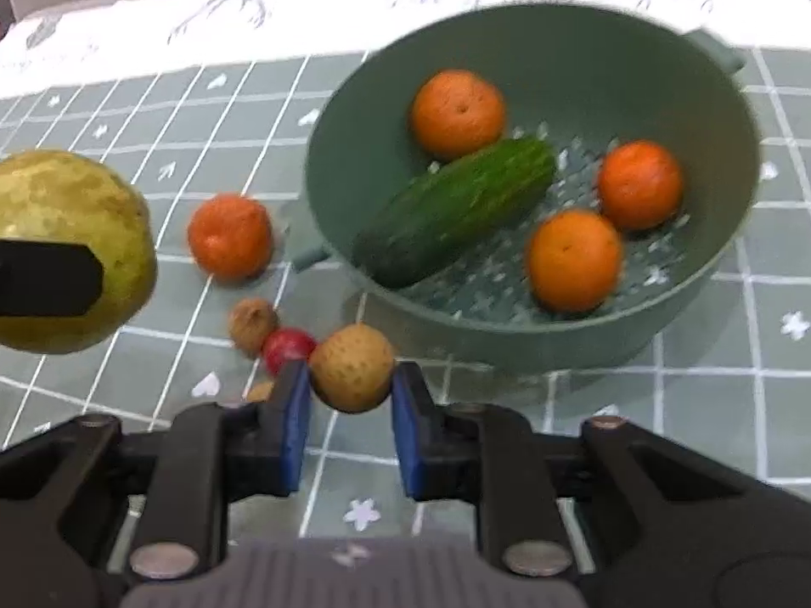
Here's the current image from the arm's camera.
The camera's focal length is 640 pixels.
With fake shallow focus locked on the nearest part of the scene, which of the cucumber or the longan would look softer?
the cucumber
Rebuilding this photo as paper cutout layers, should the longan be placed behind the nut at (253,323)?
no
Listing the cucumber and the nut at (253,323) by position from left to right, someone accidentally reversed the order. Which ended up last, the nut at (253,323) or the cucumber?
the nut
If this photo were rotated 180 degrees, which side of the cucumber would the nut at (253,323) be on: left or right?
right
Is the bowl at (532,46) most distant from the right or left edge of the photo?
left
